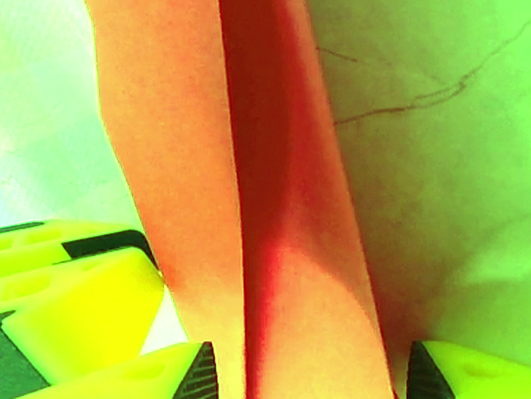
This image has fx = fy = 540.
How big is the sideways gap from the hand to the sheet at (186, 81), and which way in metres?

left 0.023 meters

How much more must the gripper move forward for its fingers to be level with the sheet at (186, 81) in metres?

0.029 meters

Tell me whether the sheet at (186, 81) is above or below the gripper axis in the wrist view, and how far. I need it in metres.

up 0.042 meters

